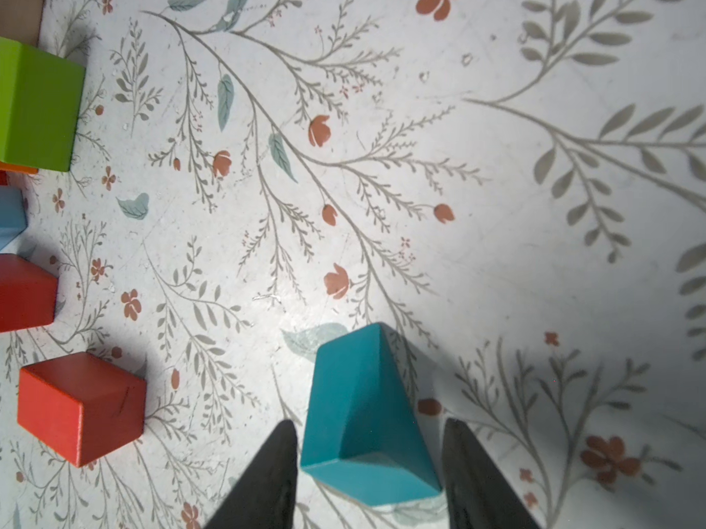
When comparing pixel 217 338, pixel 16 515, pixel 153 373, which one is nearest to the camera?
pixel 217 338

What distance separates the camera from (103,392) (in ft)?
0.58

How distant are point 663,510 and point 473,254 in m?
0.08

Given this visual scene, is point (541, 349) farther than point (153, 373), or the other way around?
point (153, 373)

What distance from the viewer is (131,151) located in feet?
0.63

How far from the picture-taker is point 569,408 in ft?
0.32

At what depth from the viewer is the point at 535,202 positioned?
0.327 feet

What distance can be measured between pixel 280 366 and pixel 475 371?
7.9 cm

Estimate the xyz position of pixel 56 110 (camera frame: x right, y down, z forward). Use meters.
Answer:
(-0.170, -0.083, 0.204)

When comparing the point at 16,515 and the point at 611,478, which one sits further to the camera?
the point at 16,515

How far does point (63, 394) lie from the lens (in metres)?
0.17

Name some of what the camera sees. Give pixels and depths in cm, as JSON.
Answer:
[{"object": "teal wedge", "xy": [365, 411], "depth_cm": 10.6}]

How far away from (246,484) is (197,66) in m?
0.17

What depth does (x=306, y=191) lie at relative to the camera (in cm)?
13.8

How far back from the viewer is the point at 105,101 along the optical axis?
20.1 centimetres

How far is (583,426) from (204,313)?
0.15 metres

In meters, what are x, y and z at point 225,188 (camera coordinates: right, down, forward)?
(-0.058, -0.033, 0.159)

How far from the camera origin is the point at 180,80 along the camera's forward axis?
17.1 centimetres
